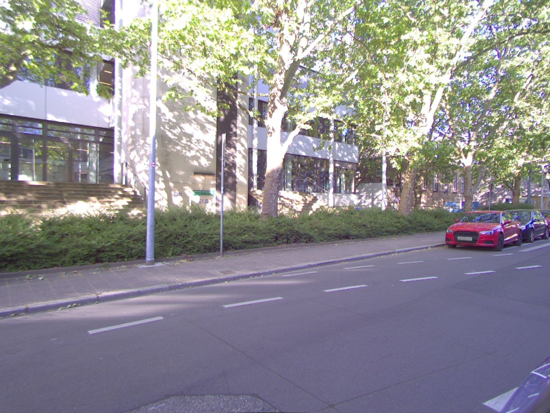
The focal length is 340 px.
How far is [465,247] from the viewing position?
12.8 meters

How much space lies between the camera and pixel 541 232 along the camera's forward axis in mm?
16084

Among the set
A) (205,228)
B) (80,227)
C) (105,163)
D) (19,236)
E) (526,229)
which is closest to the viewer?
(19,236)

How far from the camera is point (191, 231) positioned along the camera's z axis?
30.4 feet

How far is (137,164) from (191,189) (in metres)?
2.83

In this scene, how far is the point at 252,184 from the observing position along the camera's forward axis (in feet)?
69.7

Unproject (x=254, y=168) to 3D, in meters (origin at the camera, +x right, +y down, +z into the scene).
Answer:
(-1.27, -2.33, 21.41)

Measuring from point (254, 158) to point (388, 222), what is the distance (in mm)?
9391

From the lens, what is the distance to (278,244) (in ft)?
35.5

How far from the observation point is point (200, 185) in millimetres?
17869

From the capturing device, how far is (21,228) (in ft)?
22.8

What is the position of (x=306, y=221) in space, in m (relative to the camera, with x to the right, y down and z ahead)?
(1.25, 0.57, 13.89)

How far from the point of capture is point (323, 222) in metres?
12.9

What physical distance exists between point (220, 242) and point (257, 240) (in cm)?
131

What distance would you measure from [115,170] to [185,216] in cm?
882

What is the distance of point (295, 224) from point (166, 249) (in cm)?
452

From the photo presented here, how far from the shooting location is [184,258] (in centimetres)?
861

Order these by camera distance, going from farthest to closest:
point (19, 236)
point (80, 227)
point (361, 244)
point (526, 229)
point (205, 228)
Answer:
point (526, 229) > point (361, 244) > point (205, 228) > point (80, 227) > point (19, 236)

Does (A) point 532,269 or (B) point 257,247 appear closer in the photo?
(A) point 532,269

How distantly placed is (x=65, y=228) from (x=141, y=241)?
1.67 meters

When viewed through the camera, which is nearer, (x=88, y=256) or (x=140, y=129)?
(x=88, y=256)

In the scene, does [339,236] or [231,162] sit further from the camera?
[231,162]

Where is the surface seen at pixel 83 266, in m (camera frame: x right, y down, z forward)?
(-4.06, 1.23, 7.18)
